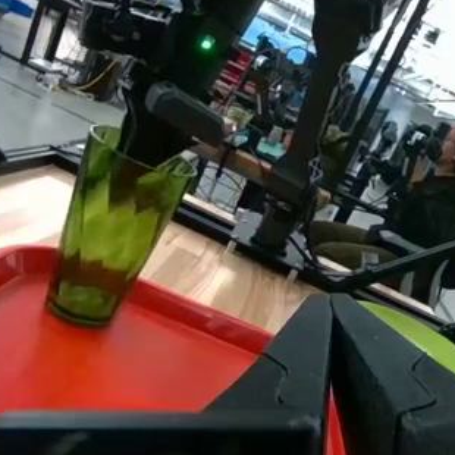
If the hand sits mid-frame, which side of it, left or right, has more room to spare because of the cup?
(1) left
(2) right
2
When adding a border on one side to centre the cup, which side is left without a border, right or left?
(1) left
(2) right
2
